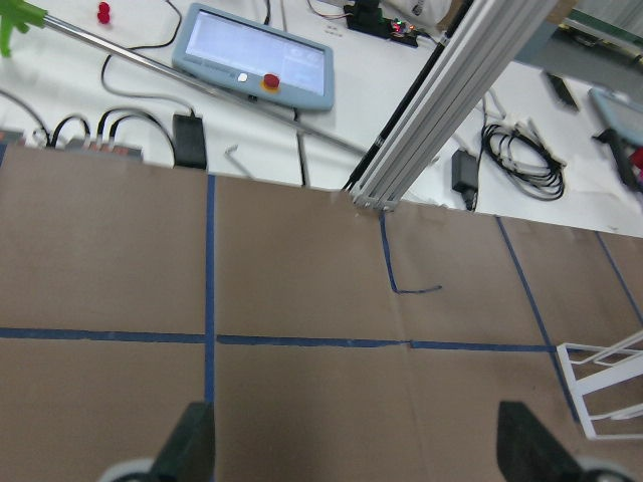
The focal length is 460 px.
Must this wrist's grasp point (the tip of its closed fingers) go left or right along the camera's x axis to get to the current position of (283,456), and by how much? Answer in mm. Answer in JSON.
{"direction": "left", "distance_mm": 54}

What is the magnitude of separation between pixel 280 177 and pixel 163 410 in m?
0.405

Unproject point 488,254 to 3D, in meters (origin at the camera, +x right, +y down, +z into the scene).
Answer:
(0.253, 0.022, 0.720)

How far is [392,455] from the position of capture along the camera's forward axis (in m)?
0.503

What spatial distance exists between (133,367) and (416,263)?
0.387 metres

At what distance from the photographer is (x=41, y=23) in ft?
2.180

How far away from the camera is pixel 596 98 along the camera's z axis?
4.336 ft

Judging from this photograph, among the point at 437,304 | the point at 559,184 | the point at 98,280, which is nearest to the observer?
the point at 98,280

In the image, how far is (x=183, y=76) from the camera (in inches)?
29.85

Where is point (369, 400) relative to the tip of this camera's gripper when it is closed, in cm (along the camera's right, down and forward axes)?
(3.7, 12.2, 36.5)

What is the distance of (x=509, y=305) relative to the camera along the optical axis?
68.0 centimetres

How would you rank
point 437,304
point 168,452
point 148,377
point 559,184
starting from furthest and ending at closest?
point 559,184
point 437,304
point 148,377
point 168,452

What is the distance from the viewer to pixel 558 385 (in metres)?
0.637

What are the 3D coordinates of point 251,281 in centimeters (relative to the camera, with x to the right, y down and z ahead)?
(-8.8, 4.9, 55.0)

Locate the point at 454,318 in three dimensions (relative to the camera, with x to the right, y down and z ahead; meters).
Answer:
(0.175, 0.107, 0.631)

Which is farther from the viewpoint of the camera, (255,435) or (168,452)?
(255,435)

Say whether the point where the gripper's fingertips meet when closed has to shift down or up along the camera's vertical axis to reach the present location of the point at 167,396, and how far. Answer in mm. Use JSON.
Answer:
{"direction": "down", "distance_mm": 94}

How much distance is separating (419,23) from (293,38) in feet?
1.415

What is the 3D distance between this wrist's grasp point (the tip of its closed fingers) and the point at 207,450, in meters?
0.053

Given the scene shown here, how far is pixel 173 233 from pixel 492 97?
0.896 metres

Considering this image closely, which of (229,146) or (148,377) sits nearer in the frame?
(148,377)

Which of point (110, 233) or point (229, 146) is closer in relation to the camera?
point (110, 233)

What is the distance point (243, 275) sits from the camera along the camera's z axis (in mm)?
550

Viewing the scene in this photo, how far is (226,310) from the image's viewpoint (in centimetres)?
52.0

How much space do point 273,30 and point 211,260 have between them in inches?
21.94

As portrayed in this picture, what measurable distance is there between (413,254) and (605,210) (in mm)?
643

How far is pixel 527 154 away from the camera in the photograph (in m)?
1.052
